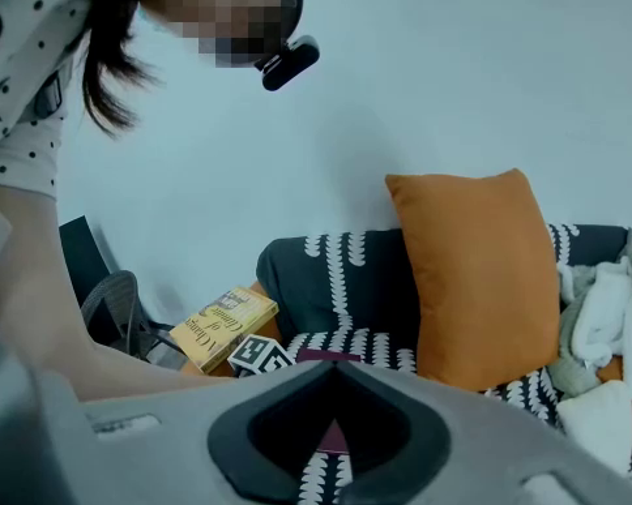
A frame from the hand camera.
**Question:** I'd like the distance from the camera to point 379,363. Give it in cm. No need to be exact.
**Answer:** 46 centimetres

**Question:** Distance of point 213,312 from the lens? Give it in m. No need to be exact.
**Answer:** 0.47 metres

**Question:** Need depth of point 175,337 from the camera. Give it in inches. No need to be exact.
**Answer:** 16 inches

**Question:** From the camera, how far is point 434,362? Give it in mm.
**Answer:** 310 millimetres

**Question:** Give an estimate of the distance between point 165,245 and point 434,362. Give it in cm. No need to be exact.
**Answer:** 110 centimetres

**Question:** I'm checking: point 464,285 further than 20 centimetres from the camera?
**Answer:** yes

